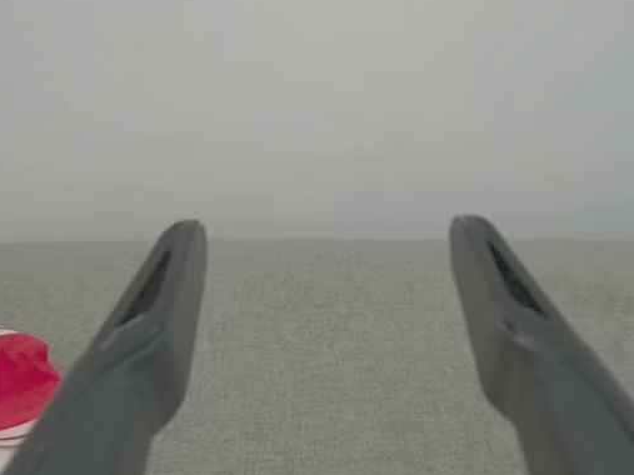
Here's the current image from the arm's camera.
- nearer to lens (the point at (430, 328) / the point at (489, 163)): The point at (430, 328).
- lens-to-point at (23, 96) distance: 540 mm.
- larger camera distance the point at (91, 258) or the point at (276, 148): The point at (276, 148).
